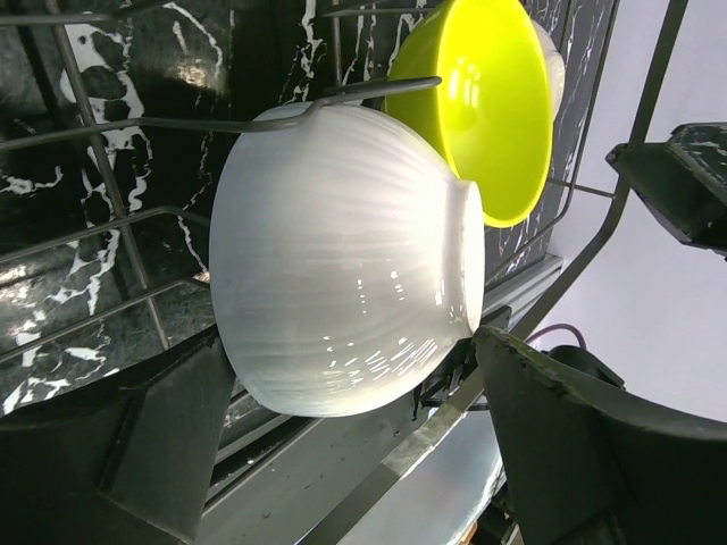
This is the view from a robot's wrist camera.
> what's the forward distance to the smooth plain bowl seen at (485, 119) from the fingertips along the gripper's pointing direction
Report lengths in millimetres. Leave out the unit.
155
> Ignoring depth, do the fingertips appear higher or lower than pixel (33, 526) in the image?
higher
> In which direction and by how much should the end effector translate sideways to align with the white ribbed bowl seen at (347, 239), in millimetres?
left: 3
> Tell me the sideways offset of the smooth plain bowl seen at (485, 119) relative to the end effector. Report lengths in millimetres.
right: 71
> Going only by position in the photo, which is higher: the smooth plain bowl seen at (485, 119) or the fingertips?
the smooth plain bowl seen at (485, 119)
